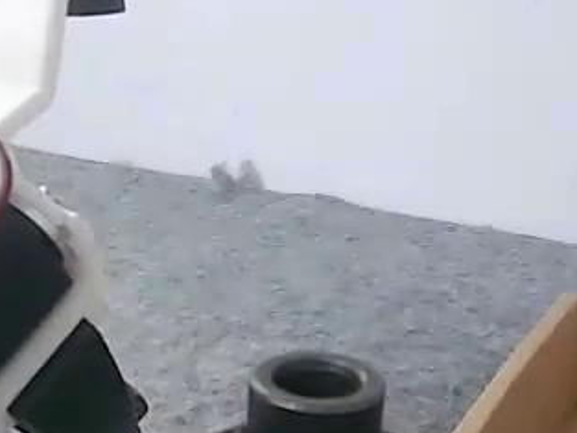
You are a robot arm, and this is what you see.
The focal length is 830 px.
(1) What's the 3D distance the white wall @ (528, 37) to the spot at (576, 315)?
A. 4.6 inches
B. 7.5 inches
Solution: B
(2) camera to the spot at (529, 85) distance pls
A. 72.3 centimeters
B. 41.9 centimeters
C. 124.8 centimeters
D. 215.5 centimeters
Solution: B
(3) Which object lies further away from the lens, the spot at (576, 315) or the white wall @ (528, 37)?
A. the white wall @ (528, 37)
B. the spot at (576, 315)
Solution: A
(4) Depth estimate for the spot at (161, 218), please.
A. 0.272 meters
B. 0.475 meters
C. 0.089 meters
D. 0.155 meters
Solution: B
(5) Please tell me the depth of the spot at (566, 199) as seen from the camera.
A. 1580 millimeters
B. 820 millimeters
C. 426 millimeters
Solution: C
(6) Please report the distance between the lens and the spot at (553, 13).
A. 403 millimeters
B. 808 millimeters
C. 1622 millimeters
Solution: A
